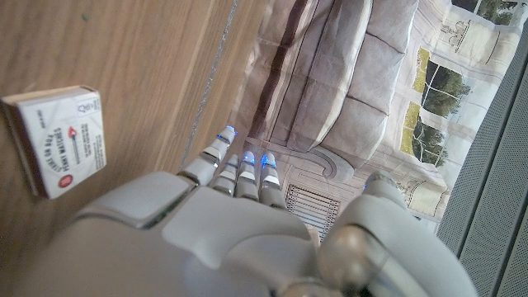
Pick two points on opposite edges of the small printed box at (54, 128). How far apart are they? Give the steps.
Real span ≈ 5.3 cm
Edges: (49, 90), (64, 192)
Apparent span = √((64 − 49)² + (192 − 90)²) = 103 px
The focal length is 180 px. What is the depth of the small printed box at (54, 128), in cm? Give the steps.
Distance from the camera = focal length × real span ÷ apparent span = 180 × 5.3 ÷ 103 = 9.3 cm
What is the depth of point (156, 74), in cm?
17.1
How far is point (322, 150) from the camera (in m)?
0.561
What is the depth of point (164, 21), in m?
0.158
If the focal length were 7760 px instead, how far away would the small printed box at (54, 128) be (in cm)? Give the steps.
Distance from the camera = focal length × real span ÷ apparent span = 7760 × 5.3 ÷ 103 = 399.3 cm
